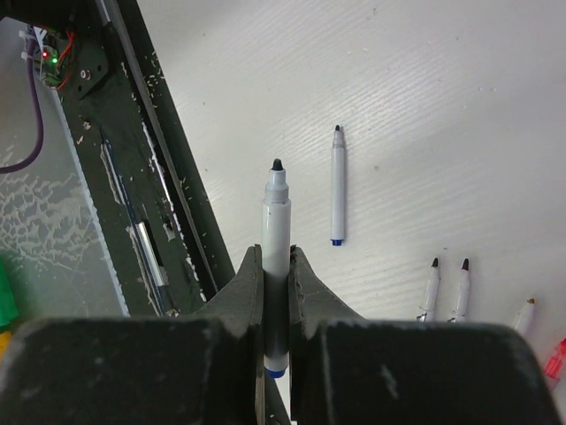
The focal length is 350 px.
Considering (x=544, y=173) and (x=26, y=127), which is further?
(x=26, y=127)

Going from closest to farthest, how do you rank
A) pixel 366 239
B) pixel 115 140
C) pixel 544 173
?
pixel 544 173 → pixel 366 239 → pixel 115 140

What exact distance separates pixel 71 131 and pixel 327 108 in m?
0.32

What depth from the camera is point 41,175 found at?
1.461ft

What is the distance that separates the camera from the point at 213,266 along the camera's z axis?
1.085 feet

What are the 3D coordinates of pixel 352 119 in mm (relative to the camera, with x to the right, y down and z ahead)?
(49, -66, 245)

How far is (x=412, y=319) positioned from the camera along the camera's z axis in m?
0.24

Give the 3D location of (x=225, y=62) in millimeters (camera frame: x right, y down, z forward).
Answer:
(-49, -129, 293)

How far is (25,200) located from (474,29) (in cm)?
54.8

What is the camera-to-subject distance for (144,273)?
36.1cm

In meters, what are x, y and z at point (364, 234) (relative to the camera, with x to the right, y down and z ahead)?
(0.059, 0.015, 0.248)

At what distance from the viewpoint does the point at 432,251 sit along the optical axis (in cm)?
22.7

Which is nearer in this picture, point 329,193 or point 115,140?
point 329,193

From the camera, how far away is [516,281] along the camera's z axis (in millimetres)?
206

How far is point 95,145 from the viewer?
0.38m

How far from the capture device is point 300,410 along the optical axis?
7.8 centimetres

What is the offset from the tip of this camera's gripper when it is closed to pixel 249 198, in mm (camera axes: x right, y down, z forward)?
(-26, -29, 145)

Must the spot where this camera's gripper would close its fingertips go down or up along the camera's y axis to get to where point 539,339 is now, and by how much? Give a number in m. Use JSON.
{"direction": "down", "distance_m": 0.058}

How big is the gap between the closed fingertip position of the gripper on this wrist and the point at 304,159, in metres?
0.13

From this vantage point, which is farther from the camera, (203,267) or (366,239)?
(203,267)

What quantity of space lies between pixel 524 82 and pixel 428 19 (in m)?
0.07

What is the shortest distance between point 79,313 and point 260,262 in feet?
1.36

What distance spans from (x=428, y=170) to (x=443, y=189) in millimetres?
15

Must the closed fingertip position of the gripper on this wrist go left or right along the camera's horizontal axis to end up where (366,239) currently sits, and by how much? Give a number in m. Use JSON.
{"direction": "right", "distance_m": 0.062}

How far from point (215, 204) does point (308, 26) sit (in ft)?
0.54

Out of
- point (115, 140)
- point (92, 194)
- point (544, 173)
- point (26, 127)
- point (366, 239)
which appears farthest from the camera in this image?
point (26, 127)

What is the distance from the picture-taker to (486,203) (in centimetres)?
21.0
